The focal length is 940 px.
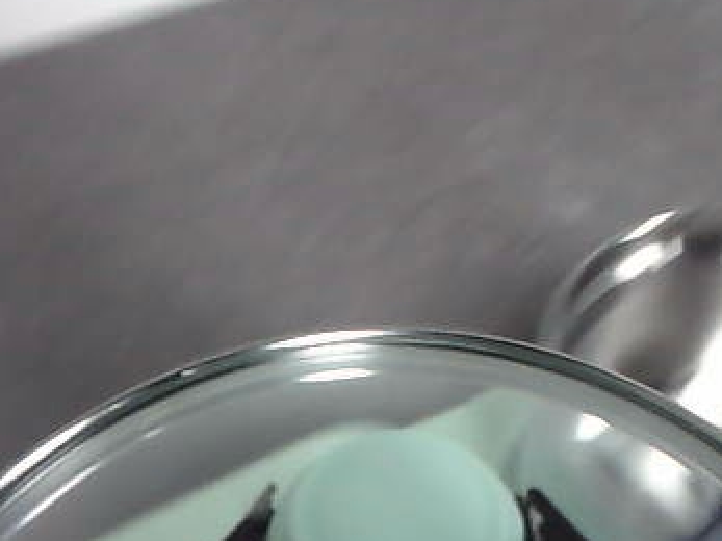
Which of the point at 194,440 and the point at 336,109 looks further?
the point at 336,109

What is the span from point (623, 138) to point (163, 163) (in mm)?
268

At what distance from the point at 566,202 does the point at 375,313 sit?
0.135 meters

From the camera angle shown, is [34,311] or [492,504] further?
[34,311]

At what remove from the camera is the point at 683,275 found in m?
0.332

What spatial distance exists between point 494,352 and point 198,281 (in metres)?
0.320

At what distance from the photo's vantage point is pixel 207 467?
0.528 feet

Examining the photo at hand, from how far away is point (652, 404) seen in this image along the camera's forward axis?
0.539ft

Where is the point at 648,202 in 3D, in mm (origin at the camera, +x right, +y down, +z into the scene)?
(161, -38, 527)

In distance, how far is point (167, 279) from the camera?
477mm

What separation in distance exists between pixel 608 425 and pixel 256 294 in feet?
1.062

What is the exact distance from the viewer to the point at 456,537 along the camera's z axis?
3.87 inches

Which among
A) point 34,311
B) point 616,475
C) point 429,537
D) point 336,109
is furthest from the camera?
point 336,109

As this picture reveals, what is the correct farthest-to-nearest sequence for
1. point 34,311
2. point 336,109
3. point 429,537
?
point 336,109 → point 34,311 → point 429,537

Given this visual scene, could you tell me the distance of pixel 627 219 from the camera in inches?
20.41

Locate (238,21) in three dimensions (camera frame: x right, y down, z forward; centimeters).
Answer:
(-7.9, -16.0, 61.9)

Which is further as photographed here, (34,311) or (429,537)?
(34,311)

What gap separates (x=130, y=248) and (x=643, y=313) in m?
0.271

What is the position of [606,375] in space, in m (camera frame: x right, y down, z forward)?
(0.044, 0.019, 0.169)

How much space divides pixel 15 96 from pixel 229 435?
45.6 cm

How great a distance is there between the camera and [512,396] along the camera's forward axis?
0.170m

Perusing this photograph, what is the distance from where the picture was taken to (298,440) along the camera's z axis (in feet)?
0.539

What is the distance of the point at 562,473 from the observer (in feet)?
0.528
